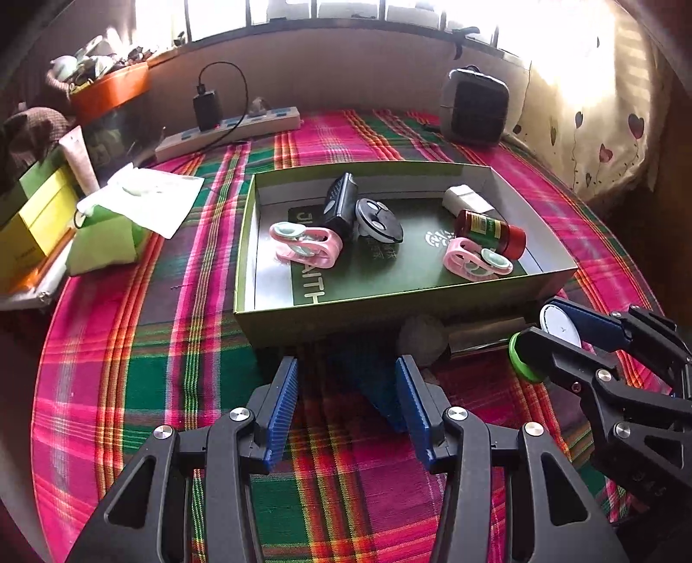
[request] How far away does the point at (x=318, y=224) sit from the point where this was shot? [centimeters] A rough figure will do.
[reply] 20
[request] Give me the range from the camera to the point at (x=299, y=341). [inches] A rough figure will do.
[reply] 6
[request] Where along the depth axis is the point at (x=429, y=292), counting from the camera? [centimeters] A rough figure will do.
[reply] 13
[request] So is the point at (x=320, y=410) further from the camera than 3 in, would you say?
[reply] yes
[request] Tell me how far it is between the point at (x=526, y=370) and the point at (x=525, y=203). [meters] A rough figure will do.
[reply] 0.17
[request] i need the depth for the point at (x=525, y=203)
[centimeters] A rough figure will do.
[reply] 20
